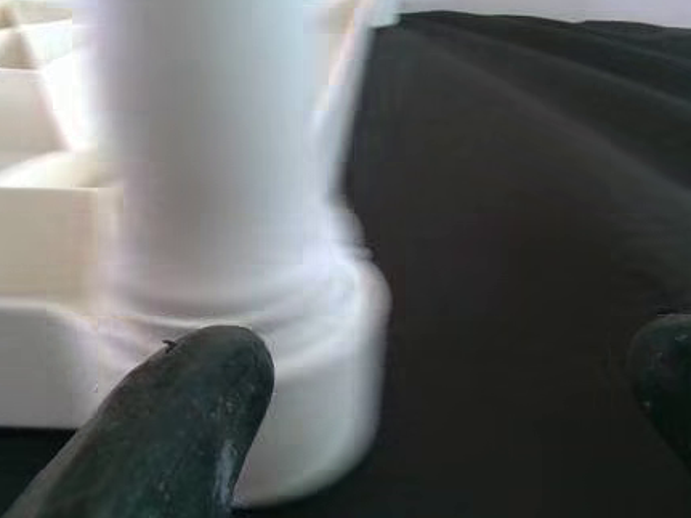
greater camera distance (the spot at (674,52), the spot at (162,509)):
the spot at (674,52)
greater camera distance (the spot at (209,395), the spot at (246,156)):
the spot at (246,156)
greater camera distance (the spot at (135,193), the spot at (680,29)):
the spot at (680,29)
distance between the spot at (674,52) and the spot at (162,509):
48.4 cm
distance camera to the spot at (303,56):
11.1 cm
